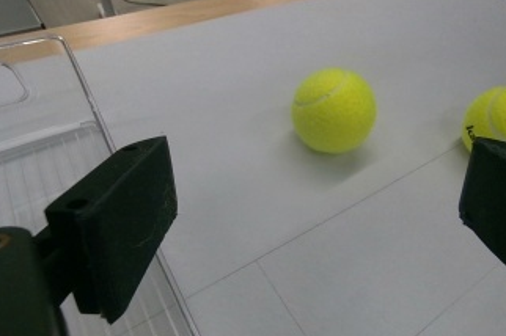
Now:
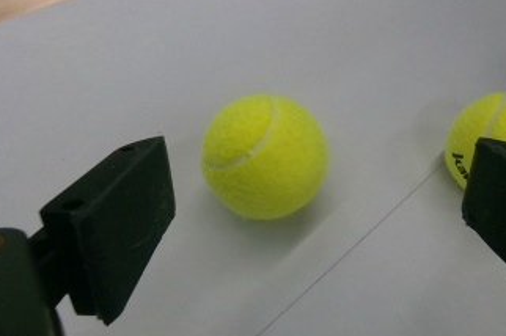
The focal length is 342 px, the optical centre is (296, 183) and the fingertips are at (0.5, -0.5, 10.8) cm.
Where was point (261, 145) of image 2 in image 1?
[337, 90]
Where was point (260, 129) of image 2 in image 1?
[336, 82]
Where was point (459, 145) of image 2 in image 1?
[471, 119]
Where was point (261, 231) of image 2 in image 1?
[323, 166]
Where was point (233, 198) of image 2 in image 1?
[314, 125]
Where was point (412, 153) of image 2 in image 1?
[436, 135]
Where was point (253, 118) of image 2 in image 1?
[333, 76]
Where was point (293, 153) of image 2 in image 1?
[356, 97]
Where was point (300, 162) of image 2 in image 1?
[360, 105]
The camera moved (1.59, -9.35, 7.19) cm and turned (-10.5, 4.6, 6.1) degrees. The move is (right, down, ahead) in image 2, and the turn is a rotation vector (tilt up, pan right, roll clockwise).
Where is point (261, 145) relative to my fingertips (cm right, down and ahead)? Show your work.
Same point in image 1: (337, 90)
Lens distortion: small
With the camera's turn undone = (337, 90) rotated by (10.5, -4.6, -6.1) degrees = (297, 16)
Disparity in y = 16 − 145 = -129 px
Pixels from centre = 16 − 183 = -167 px
Depth = (focal length × move down − pixels from centre × move ahead) ÷ disparity = (342 × (-9.35) − (-167) × 7.19) ÷ (-129) = (-3197.7 − (-1200.73)) ÷ (-129) = -1996.97 ÷ (-129) = 15.5 cm
Right of the camera = (x − centre x) × depth ÷ focal length = (261 − 296) × 15.5 ÷ 342 = -1.6 cm
Down from the camera = (y − centre y) × depth ÷ focal length = (145 − 183) × 15.5 ÷ 342 = -1.7 cm
From the fingertips = (right, down, depth) − fingertips = (-1.6, -1.7, 15.5) − (0.5, -0.5, 10.8) = (-2.1, -1.2, 4.7) cm
Is that point where the fingertips would close? no
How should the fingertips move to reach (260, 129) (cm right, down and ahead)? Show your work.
Same point in image 1: (336, 82)
Lens distortion: small
With the camera's turn undone = (336, 82) rotated by (10.5, -4.6, -6.1) degrees = (295, 7)
Disparity in y = 7 − 129 = -122 px
Pixels from centre = 7 − 183 = -176 px
Depth = (focal length × move down − pixels from centre × move ahead) ÷ disparity = (342 × (-9.35) − (-176) × 7.19) ÷ (-122) = (-3197.7 − (-1265.44)) ÷ (-122) = -1932.26 ÷ (-122) = 15.8 cm
Right of the camera = (x − centre x) × depth ÷ focal length = (260 − 296) × 15.8 ÷ 342 = -1.7 cm
Down from the camera = (y − centre y) × depth ÷ focal length = (129 − 183) × 15.8 ÷ 342 = -2.5 cm
From the fingertips = (right, down, depth) − fingertips = (-1.7, -2.5, 15.8) − (0.5, -0.5, 10.8) = (-2.2, -2.0, 5.0) cm
Is that point where the fingertips would close? no
